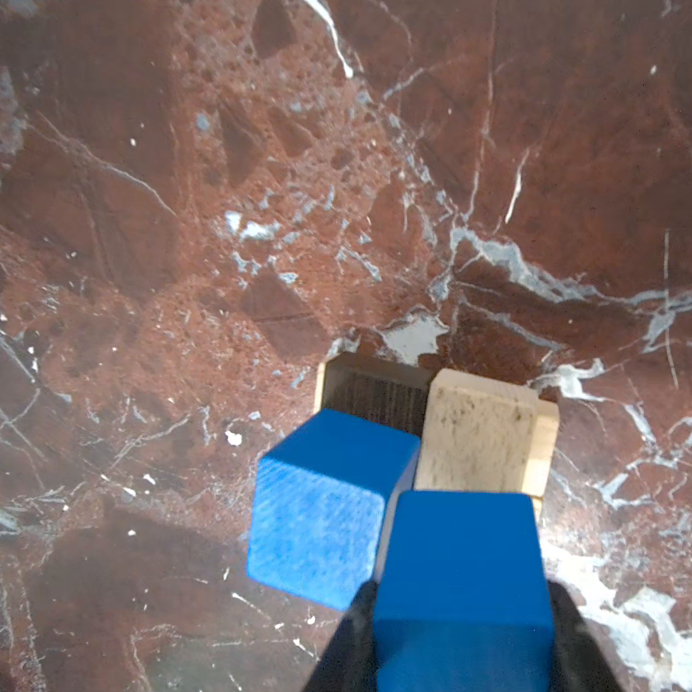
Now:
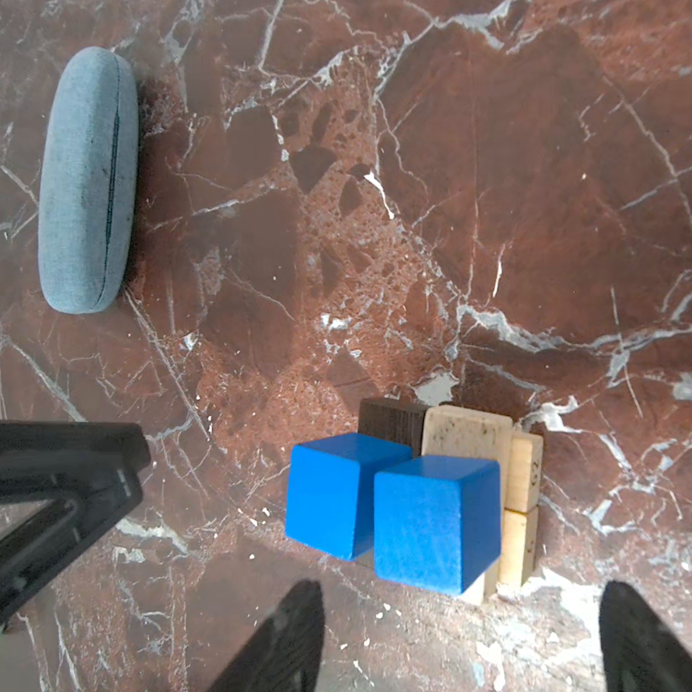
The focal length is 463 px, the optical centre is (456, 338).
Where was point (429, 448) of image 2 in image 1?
[434, 433]
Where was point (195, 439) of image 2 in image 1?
[8, 378]
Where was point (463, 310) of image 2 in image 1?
[460, 234]
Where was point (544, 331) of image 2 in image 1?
[572, 276]
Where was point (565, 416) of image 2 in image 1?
[586, 382]
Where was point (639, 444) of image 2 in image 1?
[668, 416]
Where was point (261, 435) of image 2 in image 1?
[131, 380]
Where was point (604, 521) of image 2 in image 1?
[617, 494]
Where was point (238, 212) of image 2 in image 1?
[44, 9]
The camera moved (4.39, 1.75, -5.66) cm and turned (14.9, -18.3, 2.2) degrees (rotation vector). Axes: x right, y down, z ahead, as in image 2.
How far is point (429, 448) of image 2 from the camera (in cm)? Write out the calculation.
Match in image 1: (434, 433)
Lens distortion: small, but non-square pixels can throw off triangulation
Estimated depth ≈ 16.7 cm
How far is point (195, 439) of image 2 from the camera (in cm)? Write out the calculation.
Match in image 1: (8, 378)
Lens distortion: small, but non-square pixels can throw off triangulation
Estimated depth ≈ 27.4 cm
